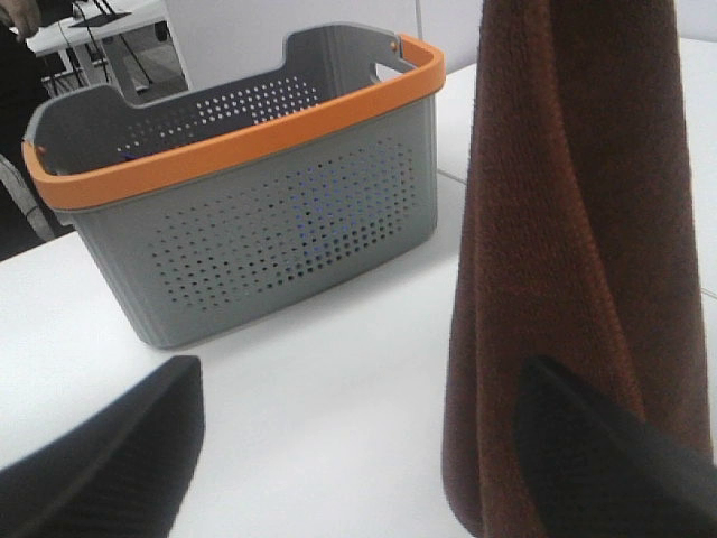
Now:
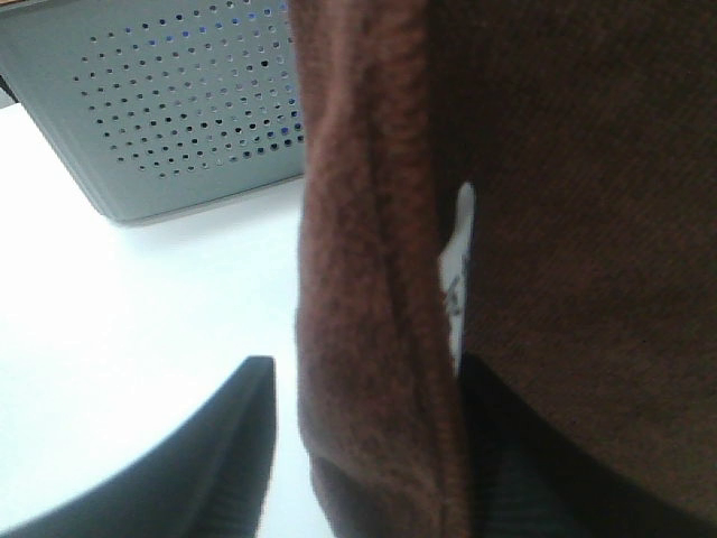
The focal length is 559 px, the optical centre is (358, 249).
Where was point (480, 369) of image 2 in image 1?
on the gripper
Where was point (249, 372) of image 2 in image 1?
on the gripper
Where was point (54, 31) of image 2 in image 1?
[142, 217]
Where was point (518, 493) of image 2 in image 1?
on the gripper
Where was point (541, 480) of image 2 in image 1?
on the gripper
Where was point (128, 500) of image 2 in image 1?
on the gripper
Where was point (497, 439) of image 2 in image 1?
on the gripper
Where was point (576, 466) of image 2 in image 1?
on the gripper
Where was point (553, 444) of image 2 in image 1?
on the gripper
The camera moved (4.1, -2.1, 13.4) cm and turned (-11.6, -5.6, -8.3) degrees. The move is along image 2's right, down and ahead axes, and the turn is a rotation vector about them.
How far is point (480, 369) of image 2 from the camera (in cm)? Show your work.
Match in image 1: it moves with the camera, so can't triangulate
Estimated depth ≈ 11.0 cm
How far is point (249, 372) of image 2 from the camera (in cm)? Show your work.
Match in image 1: it moves with the camera, so can't triangulate
Estimated depth ≈ 11.2 cm
